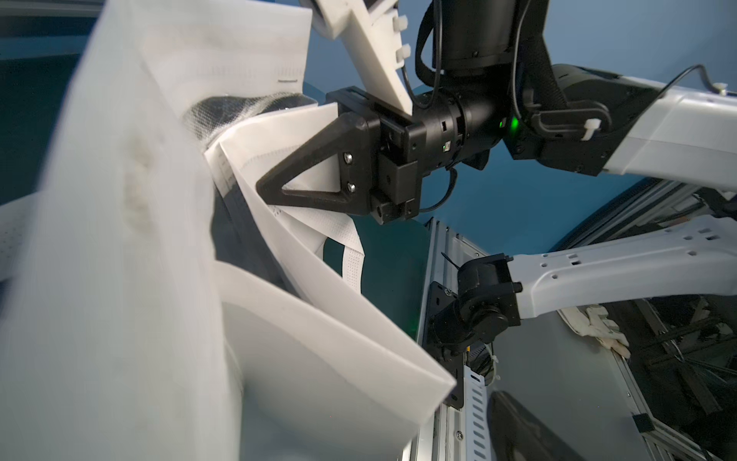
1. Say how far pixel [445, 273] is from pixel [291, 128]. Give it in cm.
43.7 cm
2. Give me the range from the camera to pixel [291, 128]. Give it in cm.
16.0 cm
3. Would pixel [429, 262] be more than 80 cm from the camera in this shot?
no
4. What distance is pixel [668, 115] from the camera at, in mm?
180 mm
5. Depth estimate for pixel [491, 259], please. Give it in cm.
34.8 cm
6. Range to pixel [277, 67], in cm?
14.9 cm
